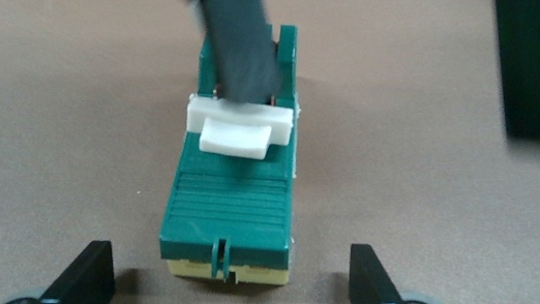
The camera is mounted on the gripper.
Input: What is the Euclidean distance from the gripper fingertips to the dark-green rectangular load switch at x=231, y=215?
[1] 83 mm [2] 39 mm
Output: 2
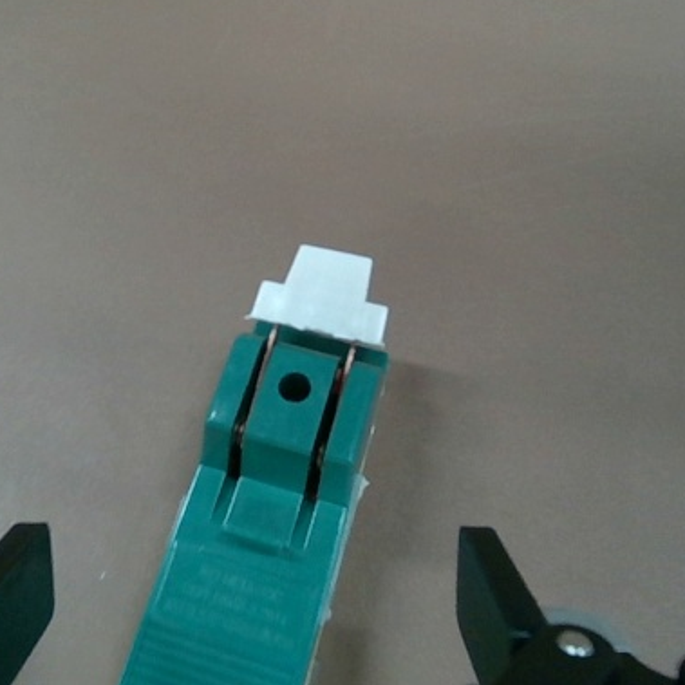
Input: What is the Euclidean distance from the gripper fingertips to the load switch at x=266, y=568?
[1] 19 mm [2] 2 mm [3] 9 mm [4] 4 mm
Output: 1
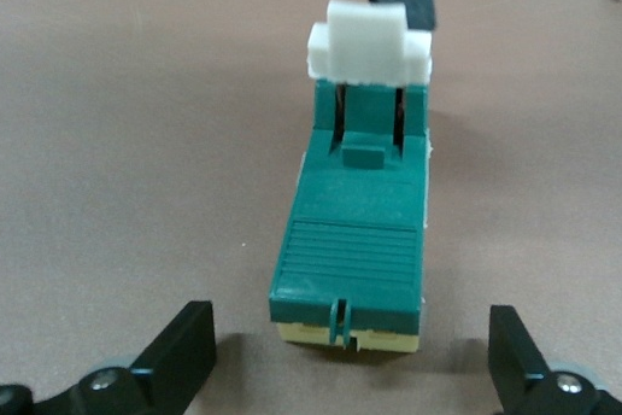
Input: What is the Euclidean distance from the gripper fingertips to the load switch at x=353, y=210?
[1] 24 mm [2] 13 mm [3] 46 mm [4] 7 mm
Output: 3
